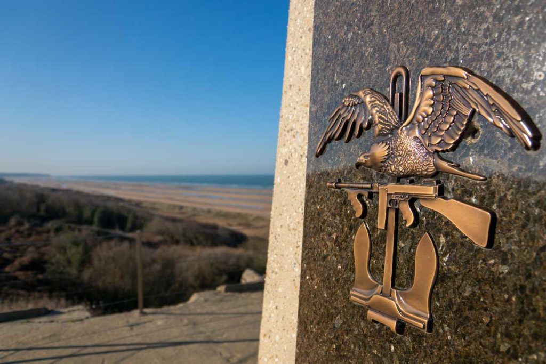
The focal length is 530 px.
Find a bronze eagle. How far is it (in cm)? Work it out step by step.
Position in the image: (426, 123)
Edge pixels: (320, 140), (521, 109)
Apparent size = √((521 − 320)² + (140 − 109)²) = 203 px
True size ≈ 22.2 cm
Depth = focal length × true size ÷ apparent size = 530 × 22.2 ÷ 203 = 58.0 cm
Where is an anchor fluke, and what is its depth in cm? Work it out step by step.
Position in the image: (422, 281)
Edge pixels: (425, 330), (429, 234)
Apparent size = √((429 − 425)² + (330 − 234)²) = 96 px
True size ≈ 10.6 cm
Depth = focal length × true size ÷ apparent size = 530 × 10.6 ÷ 96 = 58.5 cm
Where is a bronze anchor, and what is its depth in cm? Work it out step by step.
Position in the image: (417, 160)
Edge pixels: (380, 321), (444, 68)
Apparent size = √((444 − 380)² + (321 − 68)²) = 261 px
True size ≈ 29.1 cm
Depth = focal length × true size ÷ apparent size = 530 × 29.1 ÷ 261 = 59.1 cm
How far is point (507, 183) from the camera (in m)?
0.52
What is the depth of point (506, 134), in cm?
51.5
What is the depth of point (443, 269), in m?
0.57
